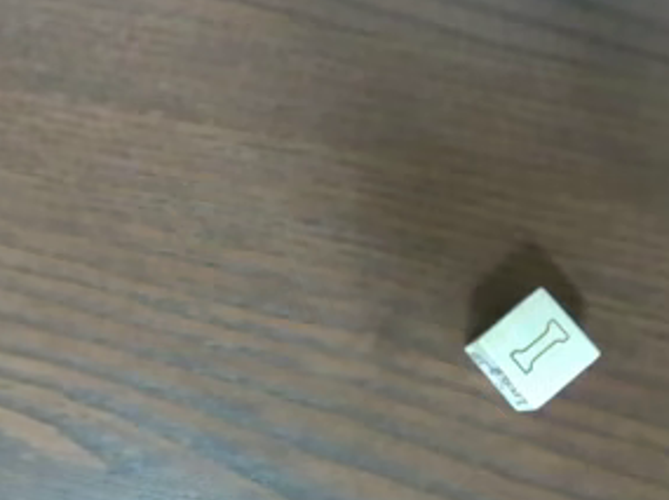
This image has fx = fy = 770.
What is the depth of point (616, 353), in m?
0.28
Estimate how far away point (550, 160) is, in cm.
29.9
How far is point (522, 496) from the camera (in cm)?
27.8
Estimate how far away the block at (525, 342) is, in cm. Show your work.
True size ≈ 2.9 cm
Edges: (504, 317), (562, 386)
Apparent size = √((562 - 504)² + (386 - 317)²) = 90 px
Distance = focal length · true size / apparent size = 770 · 2.9 / 90 = 24.8 cm
